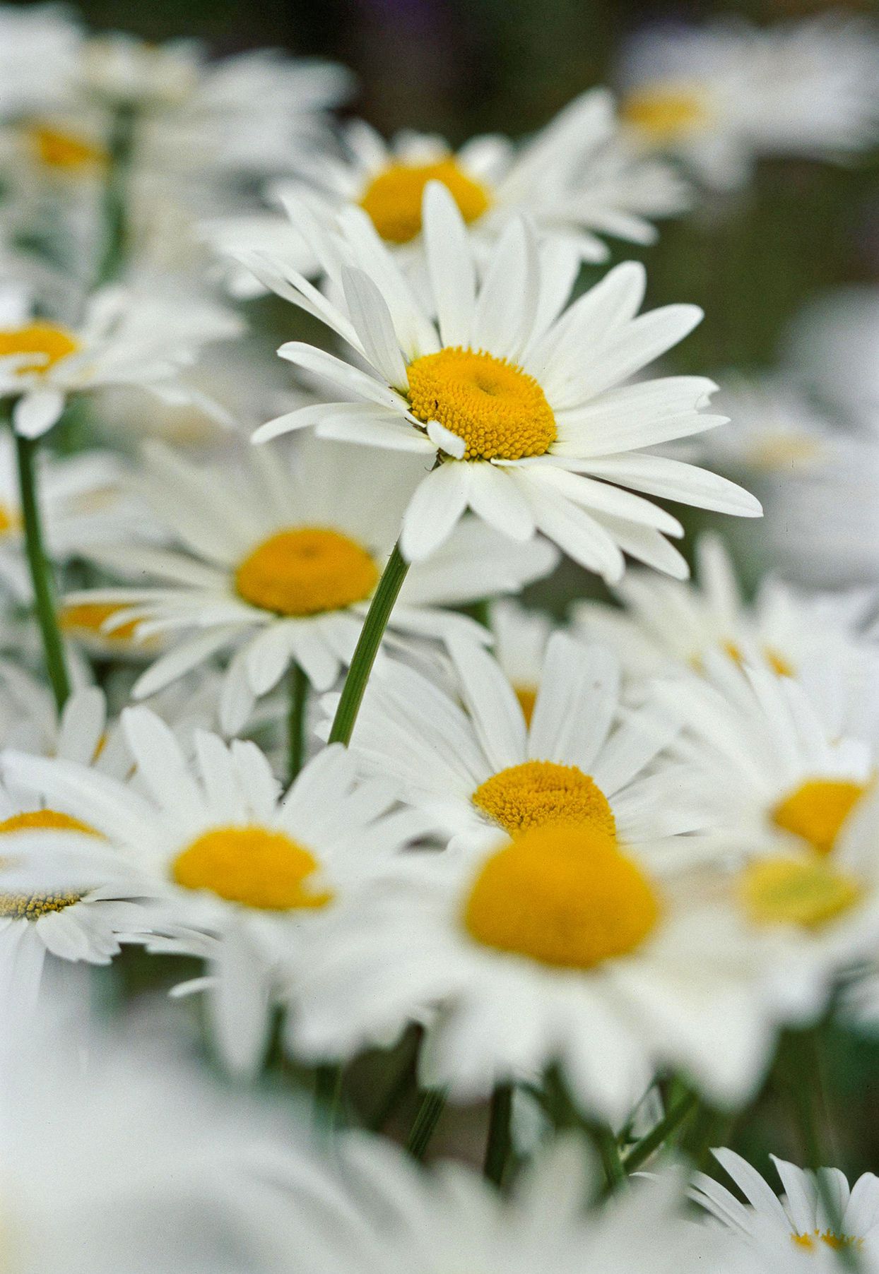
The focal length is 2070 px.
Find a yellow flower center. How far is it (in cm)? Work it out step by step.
Pixel: (562, 900)
Opposite edges: (468, 897), (658, 902)
Apparent span = √((658 − 468)² + (902 − 897)²) = 190 px
True span ≈ 2.1 cm
Distance = focal length × true span ÷ apparent span = 2070 × 2.1 ÷ 190 = 22.9 cm
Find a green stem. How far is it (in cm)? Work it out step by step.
Pixel: (39, 571)
Opposite edges: (17, 433), (60, 711)
Apparent span = √((60 − 17)² + (711 − 433)²) = 281 px
True span ≈ 4.5 cm
Distance = focal length × true span ÷ apparent span = 2070 × 4.5 ÷ 281 = 33.1 cm
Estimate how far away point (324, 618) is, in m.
0.33
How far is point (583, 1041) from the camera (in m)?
0.21
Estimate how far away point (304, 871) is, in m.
0.25
